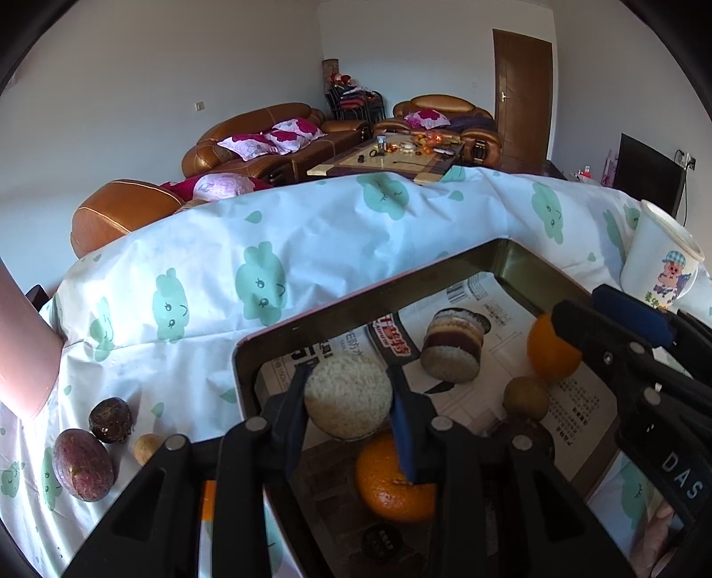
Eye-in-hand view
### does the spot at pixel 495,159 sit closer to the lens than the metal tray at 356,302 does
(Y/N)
N

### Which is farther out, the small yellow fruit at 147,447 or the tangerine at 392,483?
The small yellow fruit

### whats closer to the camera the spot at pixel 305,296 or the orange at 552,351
The orange at 552,351

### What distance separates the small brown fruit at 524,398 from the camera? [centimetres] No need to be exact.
11 centimetres

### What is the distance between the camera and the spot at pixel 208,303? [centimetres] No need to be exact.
20 centimetres

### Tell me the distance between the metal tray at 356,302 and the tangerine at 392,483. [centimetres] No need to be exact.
10 centimetres

